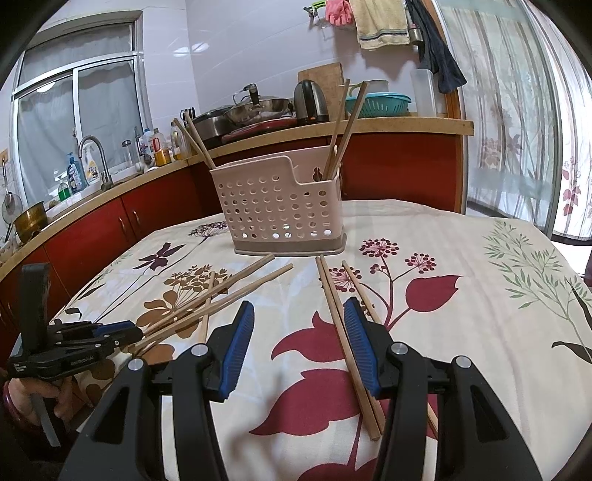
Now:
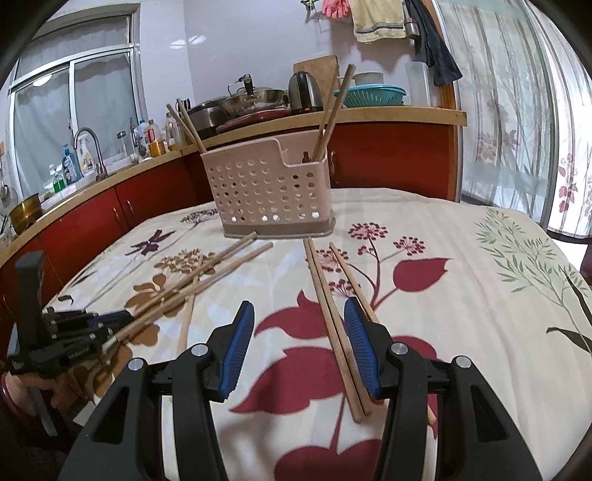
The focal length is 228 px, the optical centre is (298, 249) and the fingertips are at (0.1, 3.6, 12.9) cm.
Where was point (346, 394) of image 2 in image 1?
[363, 414]
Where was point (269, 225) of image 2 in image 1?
[281, 243]
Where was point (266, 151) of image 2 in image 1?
[278, 169]
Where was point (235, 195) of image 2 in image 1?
[246, 212]
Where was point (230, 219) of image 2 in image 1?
[241, 235]
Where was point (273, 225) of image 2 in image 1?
[284, 242]
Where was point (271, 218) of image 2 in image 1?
[283, 236]
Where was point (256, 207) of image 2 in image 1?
[267, 224]
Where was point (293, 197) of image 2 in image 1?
[305, 214]
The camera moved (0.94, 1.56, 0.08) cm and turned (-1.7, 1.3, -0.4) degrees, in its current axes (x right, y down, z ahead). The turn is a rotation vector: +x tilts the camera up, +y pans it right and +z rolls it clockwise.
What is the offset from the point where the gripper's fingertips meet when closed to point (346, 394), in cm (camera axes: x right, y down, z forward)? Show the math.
Same point in image 1: (363, 414)
Lens distortion: too large to triangulate
Depth ≈ 12.7 cm
Right of the camera ≈ 3.2 cm
Down from the camera ≈ 9.7 cm
From the fingertips = (right, down, depth) − fingertips = (3.2, 9.7, 12.7) − (0.1, 3.6, 12.9) = (3.1, 6.1, -0.2) cm
Would the fingertips close on that exact spot? no
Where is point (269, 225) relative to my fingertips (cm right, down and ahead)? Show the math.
Same point in image 1: (281, 243)
Lens distortion: small
With the camera's turn undone = (281, 243) rotated by (1.7, -1.3, 0.4) degrees = (276, 236)
Disparity in y = 236 − 225 = 11 px
Pixels from centre = 236 − 249 = -13 px
Depth = (focal length × move down − pixels from centre × move ahead) / disparity = (228 × 1.56 − (-13) × 0.08) / 11 = (355.68 − (-1.04)) / 11 = 356.72 / 11 = 32.4 cm
Right of the camera = (x − centre x) × depth / focal length = (269 − 298) × 32.4 / 228 = -4.1 cm
Down from the camera = (y − centre y) × depth / focal length = (225 − 249) × 32.4 / 228 = -3.4 cm
From the fingertips = (right, down, depth) − fingertips = (-4.1, -3.4, 32.4) − (0.1, 3.6, 12.9) = (-4.2, -7.0, 19.5) cm
Would the fingertips close on that exact spot? no
